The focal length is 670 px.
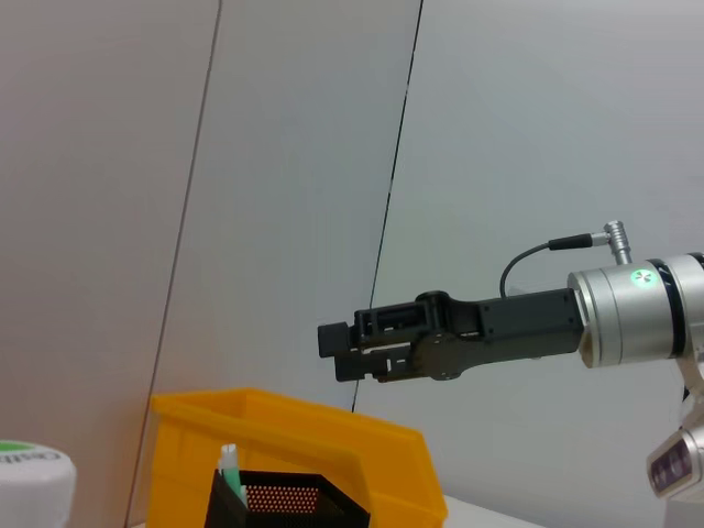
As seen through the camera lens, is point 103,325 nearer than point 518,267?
Yes

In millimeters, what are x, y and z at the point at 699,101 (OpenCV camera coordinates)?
(432, -202, 824)

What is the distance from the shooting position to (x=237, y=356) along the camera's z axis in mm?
691

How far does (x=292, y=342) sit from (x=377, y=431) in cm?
22.0

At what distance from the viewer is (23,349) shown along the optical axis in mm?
466

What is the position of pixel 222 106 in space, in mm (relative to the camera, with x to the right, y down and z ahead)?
(-112, -148, 619)

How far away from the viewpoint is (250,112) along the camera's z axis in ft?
2.151

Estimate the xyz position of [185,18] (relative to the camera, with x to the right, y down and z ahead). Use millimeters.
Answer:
(-133, -208, 563)

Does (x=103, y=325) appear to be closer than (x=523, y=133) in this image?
Yes

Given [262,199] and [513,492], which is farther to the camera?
[513,492]

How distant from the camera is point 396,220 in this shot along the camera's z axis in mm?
955

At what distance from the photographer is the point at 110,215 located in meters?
0.517

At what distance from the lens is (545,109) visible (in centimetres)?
89.2

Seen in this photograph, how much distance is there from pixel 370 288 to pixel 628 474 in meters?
0.400

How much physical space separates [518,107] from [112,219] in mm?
593

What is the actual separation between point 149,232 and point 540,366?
0.535 meters

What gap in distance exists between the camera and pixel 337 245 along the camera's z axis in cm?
85.1

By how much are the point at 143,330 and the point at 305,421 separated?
0.559 ft

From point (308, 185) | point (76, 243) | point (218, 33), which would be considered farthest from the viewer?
point (308, 185)

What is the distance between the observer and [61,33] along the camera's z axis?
460 mm

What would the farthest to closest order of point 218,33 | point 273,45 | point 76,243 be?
point 273,45 → point 218,33 → point 76,243

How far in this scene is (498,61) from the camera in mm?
924

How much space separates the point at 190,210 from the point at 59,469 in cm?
46.6
